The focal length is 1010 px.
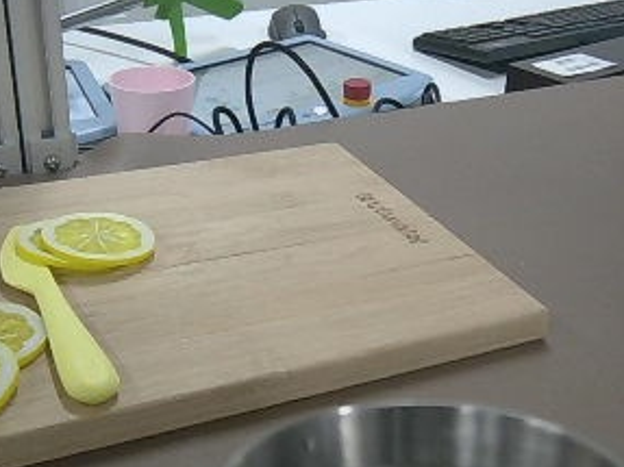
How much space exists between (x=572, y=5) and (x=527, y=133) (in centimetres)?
88.4

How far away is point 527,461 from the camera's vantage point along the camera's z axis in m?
0.126

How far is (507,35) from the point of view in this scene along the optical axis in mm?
1284

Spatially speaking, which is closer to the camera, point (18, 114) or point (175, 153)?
point (18, 114)

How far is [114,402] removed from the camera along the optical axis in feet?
1.332

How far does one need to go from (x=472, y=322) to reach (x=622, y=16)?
104.4cm

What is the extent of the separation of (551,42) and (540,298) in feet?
2.683

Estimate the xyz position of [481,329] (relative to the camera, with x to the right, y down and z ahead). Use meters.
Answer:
(0.080, 0.045, 0.471)

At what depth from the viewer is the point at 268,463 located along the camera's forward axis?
0.126 m

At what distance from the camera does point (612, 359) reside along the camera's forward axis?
1.562ft

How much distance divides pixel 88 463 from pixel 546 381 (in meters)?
0.206

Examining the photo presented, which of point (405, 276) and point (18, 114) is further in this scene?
point (18, 114)

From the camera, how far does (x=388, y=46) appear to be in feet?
4.265

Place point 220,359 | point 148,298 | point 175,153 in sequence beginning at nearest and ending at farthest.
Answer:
point 220,359, point 148,298, point 175,153

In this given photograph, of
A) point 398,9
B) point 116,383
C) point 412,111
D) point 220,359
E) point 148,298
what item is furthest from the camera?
point 398,9

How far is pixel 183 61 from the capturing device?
1.191m

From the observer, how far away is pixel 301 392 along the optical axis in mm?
438

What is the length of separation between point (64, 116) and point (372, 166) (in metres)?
0.203

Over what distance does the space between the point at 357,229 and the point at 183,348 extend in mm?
149

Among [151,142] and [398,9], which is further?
[398,9]

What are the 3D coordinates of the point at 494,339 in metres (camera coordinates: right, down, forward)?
(0.087, 0.051, 0.476)

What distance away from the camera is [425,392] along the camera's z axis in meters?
0.448

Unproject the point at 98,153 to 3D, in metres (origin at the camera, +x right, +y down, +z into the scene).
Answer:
(-0.139, -0.052, 0.670)
